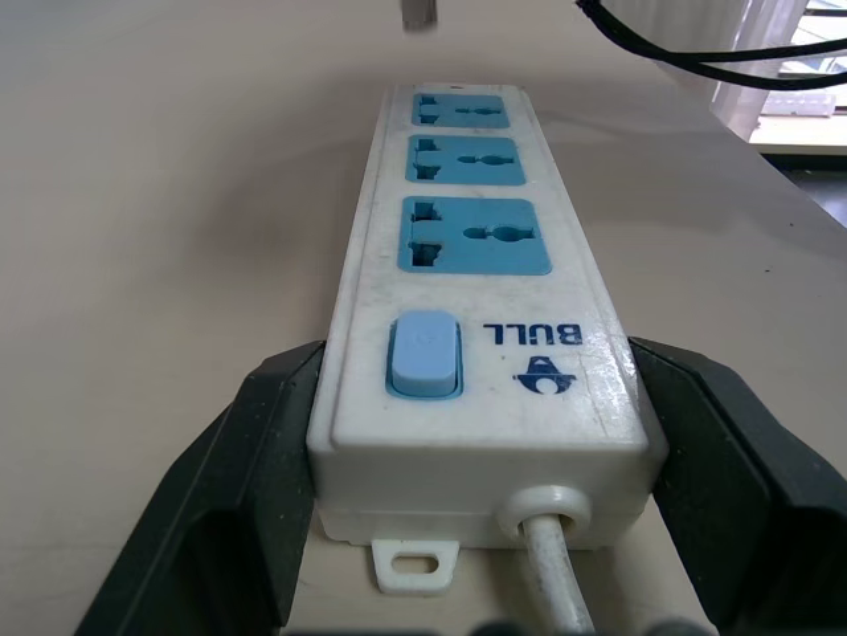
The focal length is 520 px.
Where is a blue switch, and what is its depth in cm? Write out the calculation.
Pixel: (425, 357)
Edges: (389, 354), (459, 354)
Span in the image = 459 - 389 = 70 px
Real span ~ 1.2 cm
Distance from the camera = focal length * real span / span in the image = 520 * 1.2 / 70 = 8.9 cm
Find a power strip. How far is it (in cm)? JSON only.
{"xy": [483, 404], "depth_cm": 8.5}
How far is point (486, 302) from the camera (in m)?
0.104
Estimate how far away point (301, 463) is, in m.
0.079
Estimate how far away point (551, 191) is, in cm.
14.2
